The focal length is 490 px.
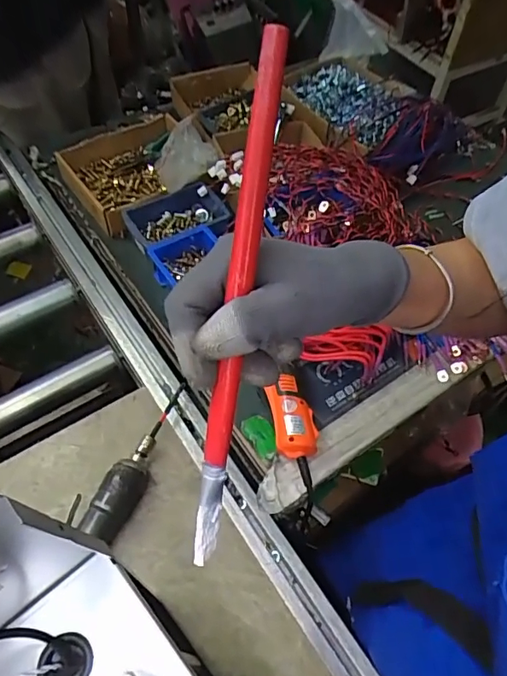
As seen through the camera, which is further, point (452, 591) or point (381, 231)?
point (381, 231)

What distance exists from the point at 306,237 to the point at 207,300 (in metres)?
0.463

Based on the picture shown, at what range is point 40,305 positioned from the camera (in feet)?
2.465

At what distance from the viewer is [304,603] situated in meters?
0.527

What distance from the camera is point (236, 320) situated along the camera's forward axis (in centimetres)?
22.8

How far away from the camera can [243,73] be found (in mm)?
1019

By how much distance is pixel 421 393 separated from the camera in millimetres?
638

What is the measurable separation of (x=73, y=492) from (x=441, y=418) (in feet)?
2.348

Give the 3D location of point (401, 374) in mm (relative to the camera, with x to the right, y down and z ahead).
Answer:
(198, 48, 658)

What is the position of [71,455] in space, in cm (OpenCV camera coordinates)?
(-22.1, 14.2, 59.7)

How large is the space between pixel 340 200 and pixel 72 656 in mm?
620

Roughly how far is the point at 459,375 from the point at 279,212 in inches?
13.61

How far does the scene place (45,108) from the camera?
3.124 ft

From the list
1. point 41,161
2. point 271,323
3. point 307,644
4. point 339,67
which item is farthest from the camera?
point 339,67

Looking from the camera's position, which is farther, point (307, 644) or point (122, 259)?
point (122, 259)

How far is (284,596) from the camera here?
1.718 ft

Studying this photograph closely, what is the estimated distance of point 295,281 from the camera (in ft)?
0.822

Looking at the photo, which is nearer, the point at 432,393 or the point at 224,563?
the point at 224,563

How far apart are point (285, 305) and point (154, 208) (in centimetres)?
58.7

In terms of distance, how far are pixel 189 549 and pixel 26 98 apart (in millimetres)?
886

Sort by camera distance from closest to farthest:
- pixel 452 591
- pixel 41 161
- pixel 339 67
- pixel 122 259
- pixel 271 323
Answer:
pixel 271 323 → pixel 452 591 → pixel 122 259 → pixel 41 161 → pixel 339 67

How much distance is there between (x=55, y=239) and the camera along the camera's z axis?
0.802 m

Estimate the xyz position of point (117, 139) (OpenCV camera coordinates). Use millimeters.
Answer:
(-247, -360, 894)
